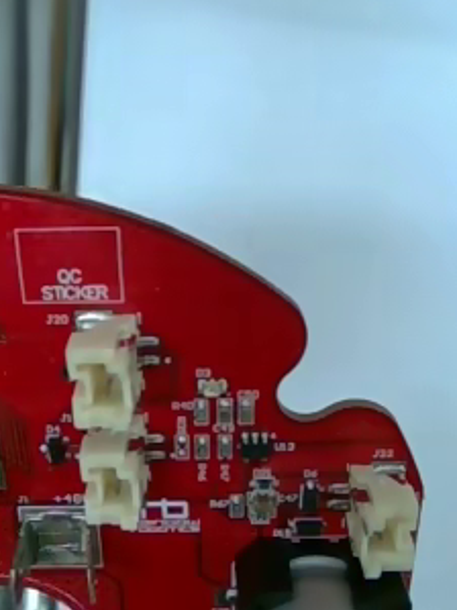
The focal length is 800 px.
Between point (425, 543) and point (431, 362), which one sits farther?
point (425, 543)

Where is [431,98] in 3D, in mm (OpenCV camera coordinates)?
(46, -46, 187)

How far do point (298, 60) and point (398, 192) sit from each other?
4.0cm

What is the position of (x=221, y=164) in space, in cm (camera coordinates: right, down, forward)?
(-0.2, -3.2, 18.7)

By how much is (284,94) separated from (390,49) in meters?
0.025

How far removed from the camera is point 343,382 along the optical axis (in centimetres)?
21.3

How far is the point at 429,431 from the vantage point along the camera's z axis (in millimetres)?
223

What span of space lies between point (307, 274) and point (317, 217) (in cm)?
1.5

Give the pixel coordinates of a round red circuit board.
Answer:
(74, 502)

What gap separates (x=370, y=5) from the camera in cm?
17.8

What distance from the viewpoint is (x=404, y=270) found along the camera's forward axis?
0.665ft

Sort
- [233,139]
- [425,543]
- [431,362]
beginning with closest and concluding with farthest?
[233,139] < [431,362] < [425,543]

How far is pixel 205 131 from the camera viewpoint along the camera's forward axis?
18.4 cm

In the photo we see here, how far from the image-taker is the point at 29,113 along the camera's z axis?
0.548ft

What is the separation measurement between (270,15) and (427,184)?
2.13 inches

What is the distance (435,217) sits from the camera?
198 mm

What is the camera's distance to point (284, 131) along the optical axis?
0.186 meters
